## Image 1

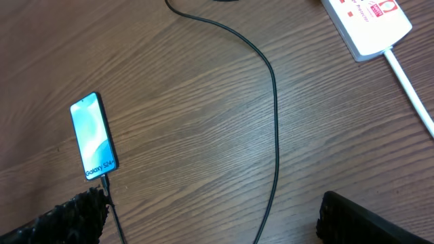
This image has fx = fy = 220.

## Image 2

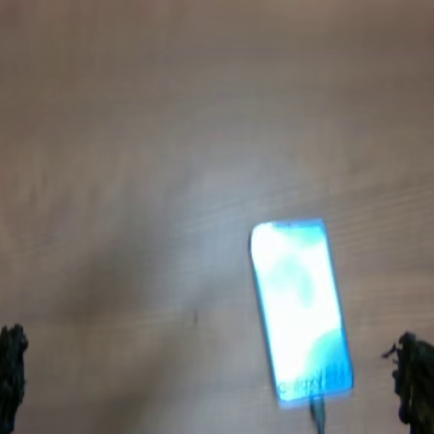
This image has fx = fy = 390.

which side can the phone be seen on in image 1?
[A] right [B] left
[B] left
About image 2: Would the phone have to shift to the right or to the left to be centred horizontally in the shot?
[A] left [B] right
[A] left
